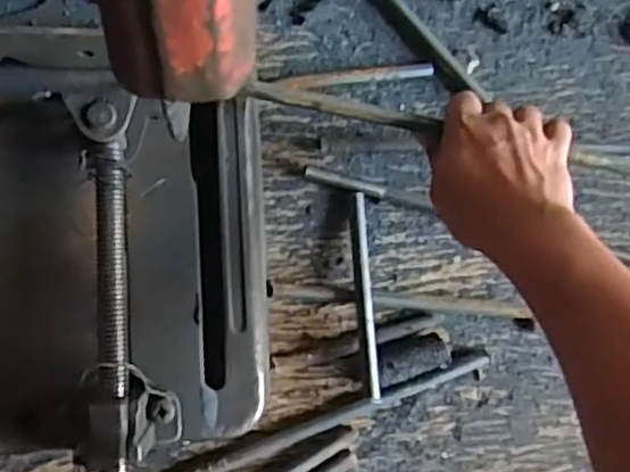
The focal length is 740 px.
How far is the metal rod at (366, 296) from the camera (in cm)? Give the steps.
Edge pixels: (355, 193), (372, 399)
Real span ≈ 15.2 cm
Span in pixels = sqrt((372 - 355)^2 + (399 - 193)^2) = 207 px
Depth = focal length * real span / span in pixels = 740 * 15.2 / 207 = 54.3 cm
